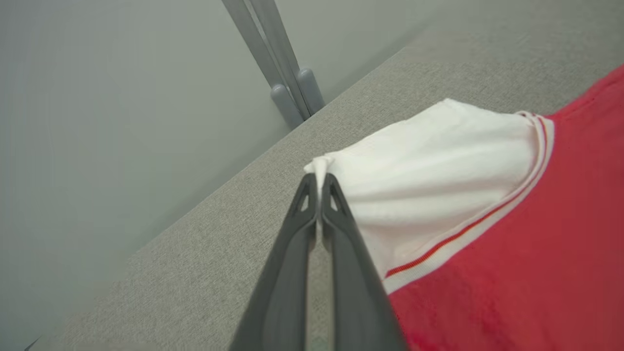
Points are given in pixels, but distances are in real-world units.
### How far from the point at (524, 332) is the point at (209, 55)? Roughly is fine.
50 centimetres

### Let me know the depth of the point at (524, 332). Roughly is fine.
13 centimetres

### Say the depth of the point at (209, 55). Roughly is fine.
41 centimetres

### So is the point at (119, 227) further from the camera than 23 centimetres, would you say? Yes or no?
Yes

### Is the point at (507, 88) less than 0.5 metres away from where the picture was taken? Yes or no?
Yes

